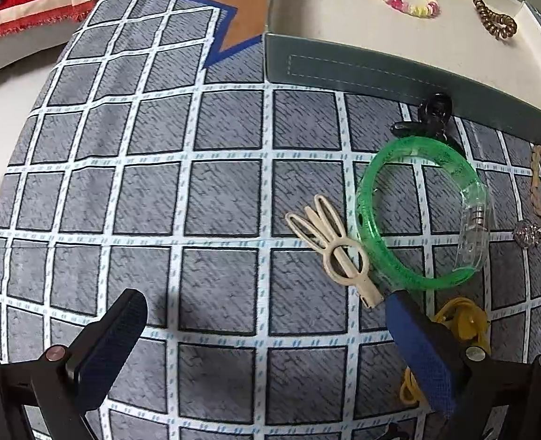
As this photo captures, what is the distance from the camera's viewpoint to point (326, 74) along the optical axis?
13.9cm

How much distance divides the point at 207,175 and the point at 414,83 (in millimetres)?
120

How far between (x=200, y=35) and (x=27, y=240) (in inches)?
6.74

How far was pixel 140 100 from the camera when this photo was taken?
0.149m

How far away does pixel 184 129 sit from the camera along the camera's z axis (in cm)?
14.2

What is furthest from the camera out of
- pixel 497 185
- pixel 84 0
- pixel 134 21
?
pixel 84 0

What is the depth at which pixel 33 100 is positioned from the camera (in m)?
0.793

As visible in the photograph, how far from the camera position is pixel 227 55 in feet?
0.509

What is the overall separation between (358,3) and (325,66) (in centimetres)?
9.8

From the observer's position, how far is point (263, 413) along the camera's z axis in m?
0.107

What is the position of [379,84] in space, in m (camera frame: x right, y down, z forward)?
(0.060, -0.074, 0.139)

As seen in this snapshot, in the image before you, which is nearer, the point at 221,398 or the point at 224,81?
the point at 221,398

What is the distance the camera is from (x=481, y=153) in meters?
0.140

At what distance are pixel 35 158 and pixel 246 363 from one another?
0.574 feet

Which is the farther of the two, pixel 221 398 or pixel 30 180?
pixel 30 180

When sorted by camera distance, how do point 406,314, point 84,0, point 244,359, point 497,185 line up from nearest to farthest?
point 406,314
point 244,359
point 497,185
point 84,0

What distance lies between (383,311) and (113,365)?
11.0cm

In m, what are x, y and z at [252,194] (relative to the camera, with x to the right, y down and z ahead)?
(-0.008, -0.011, 0.132)

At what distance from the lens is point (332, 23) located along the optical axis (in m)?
0.160

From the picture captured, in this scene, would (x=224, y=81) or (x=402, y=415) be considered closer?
(x=402, y=415)

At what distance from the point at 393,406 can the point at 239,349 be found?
78mm

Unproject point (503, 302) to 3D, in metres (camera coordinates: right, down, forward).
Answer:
(0.129, 0.047, 0.118)

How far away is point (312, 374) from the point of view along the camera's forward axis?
112 mm
